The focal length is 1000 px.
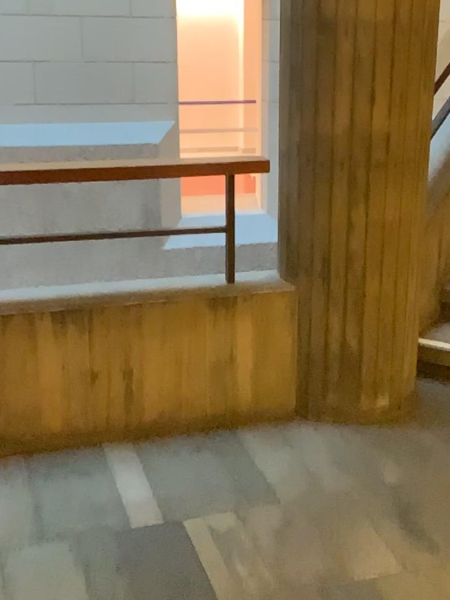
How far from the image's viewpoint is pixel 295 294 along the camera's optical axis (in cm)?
350

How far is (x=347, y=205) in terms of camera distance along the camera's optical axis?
338cm

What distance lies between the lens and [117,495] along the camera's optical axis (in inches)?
122

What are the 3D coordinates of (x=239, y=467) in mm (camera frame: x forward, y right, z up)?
(3284, 49, -551)

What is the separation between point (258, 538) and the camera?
112 inches

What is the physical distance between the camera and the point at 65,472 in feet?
10.7

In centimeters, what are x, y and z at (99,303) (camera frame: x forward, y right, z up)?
(338, -42, -1)

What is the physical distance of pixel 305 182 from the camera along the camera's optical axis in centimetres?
336

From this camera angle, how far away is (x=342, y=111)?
3.28 metres

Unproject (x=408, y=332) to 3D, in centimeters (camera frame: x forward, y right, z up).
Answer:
(354, 66, -11)

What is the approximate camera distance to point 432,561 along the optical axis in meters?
2.70

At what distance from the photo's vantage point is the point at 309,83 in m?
3.25
